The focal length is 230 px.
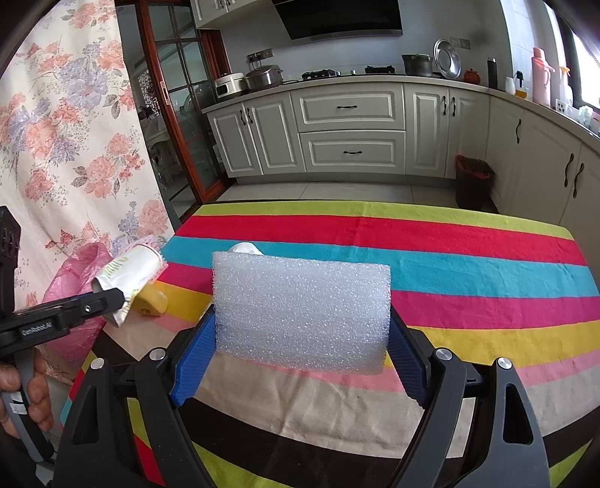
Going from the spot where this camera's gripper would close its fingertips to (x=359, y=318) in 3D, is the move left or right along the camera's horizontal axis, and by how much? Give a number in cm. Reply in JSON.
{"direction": "right", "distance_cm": 2.5}

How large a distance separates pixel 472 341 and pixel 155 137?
10.695 feet

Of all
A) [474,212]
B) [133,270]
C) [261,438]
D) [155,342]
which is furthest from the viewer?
[474,212]

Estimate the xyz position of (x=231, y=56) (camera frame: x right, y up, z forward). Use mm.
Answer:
(-677, 1872, 1607)

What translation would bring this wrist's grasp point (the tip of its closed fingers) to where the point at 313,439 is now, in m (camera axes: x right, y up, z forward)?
(0.009, -0.121, 0.012)

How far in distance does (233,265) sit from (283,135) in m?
1.664

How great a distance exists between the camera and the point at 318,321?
101 millimetres

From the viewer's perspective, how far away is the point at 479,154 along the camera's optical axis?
3.624ft

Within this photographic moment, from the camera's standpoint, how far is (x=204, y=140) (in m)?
1.880

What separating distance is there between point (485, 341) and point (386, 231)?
200 mm

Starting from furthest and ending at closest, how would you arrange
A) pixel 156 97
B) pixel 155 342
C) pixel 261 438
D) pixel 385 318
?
pixel 156 97, pixel 155 342, pixel 261 438, pixel 385 318

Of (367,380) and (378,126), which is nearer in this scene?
(367,380)

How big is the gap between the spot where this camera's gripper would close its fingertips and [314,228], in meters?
0.228

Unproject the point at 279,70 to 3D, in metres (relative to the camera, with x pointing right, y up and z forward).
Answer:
(-0.184, 1.478, 1.511)

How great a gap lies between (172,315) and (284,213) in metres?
0.245

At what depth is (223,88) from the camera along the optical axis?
1497mm

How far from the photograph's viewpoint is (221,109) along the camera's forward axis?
1.515 m

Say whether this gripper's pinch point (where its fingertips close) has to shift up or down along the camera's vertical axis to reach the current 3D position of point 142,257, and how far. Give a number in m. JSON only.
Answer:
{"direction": "up", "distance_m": 0.027}

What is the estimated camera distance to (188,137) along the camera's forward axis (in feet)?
5.619

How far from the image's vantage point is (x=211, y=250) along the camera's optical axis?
0.360m

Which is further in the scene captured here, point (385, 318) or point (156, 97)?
point (156, 97)

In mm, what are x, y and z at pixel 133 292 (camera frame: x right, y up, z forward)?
(-162, -43, 178)

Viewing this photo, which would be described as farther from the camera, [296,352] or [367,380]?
[367,380]

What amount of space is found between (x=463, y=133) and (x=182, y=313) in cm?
165.5

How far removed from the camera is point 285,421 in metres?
0.157

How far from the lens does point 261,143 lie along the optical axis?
5.409ft

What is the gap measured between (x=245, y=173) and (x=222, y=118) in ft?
1.756
